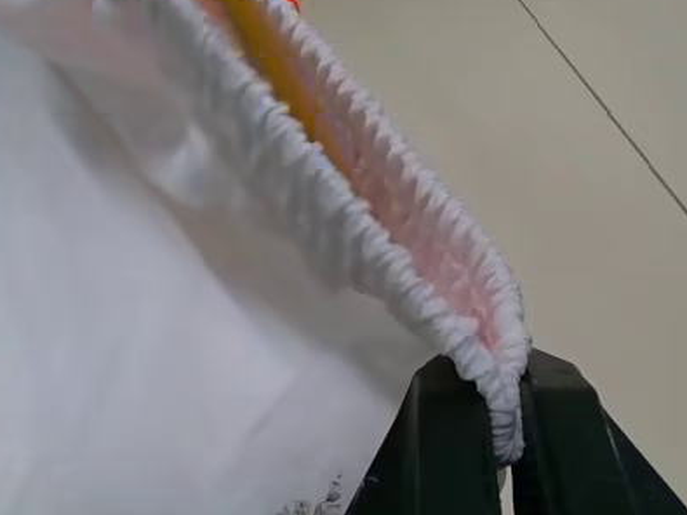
**Which one is deeper in the image, the point at (625, 96) or the point at (564, 501)?**
point at (625, 96)

